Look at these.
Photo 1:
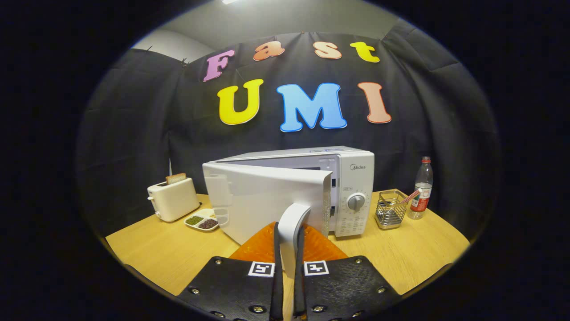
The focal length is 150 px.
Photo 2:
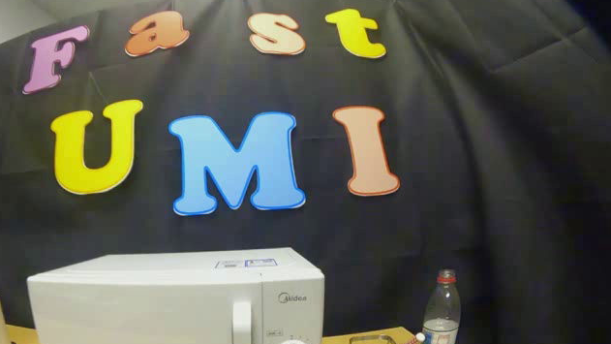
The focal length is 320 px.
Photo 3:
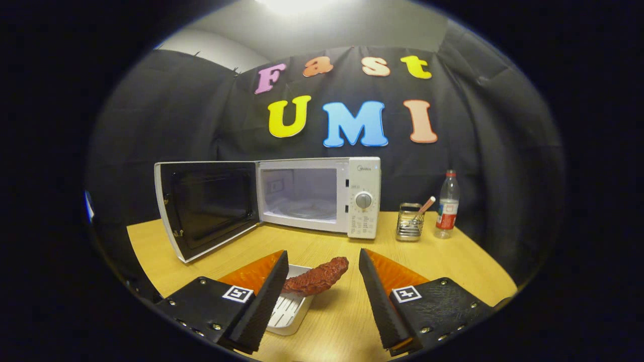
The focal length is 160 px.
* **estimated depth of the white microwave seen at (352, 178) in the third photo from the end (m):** 0.261
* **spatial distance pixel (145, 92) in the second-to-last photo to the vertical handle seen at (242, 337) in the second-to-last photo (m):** 0.837
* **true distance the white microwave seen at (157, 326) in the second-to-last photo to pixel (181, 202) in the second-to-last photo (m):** 0.498
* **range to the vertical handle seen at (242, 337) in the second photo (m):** 0.289
